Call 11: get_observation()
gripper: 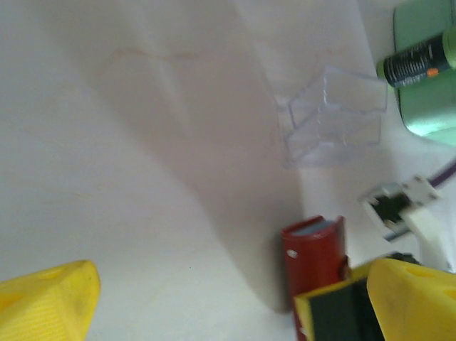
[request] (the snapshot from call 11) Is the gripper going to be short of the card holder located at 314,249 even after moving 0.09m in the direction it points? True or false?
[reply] true
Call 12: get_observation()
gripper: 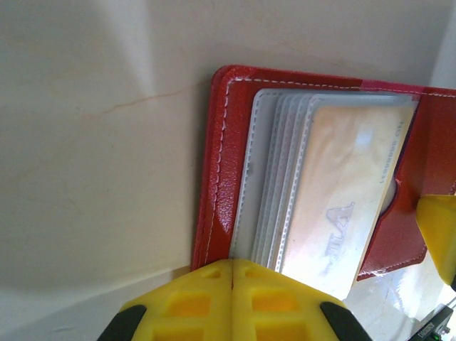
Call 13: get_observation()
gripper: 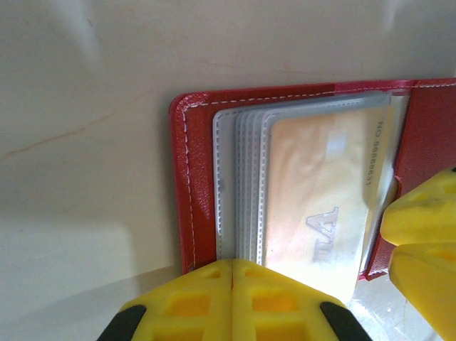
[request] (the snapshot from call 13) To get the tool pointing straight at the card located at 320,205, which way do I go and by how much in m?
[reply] right: 0.030m, then up: 0.019m
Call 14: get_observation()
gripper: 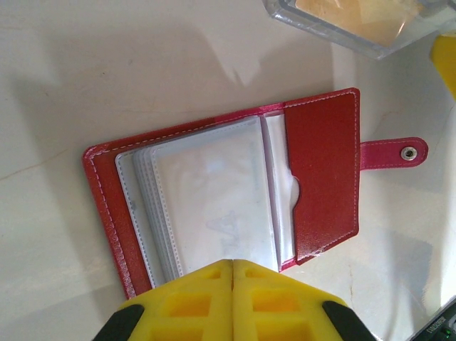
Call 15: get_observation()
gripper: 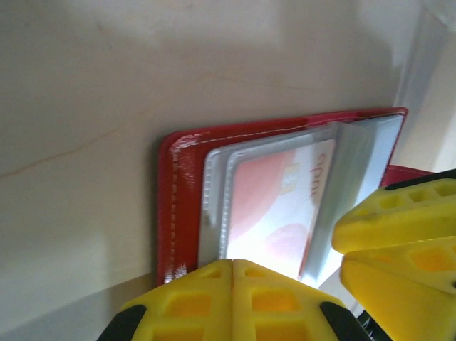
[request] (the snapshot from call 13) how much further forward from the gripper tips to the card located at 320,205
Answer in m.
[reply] 0.012m
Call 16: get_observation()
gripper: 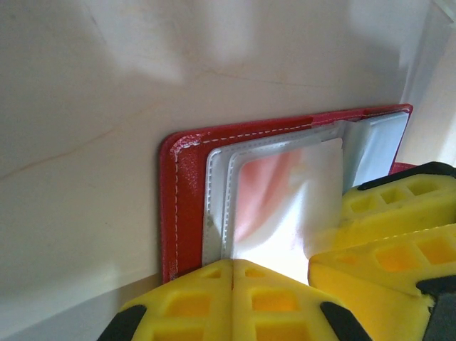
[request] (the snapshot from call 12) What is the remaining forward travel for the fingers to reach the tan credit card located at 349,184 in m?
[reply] 0.015m
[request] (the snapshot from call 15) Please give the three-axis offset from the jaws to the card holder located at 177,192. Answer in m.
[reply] left: 0.015m, then up: 0.036m, then back: 0.007m
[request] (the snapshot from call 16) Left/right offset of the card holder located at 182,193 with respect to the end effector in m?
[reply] left: 0.013m
